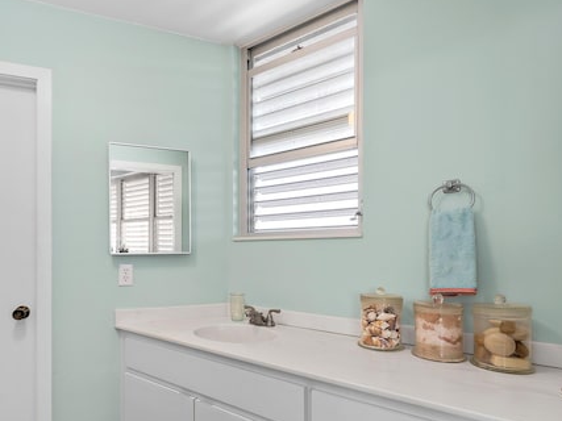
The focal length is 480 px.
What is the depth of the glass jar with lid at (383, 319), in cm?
186.1
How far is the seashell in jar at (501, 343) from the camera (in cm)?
150.3
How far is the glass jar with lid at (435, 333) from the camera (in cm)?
166.1
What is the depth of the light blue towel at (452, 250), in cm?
173.6
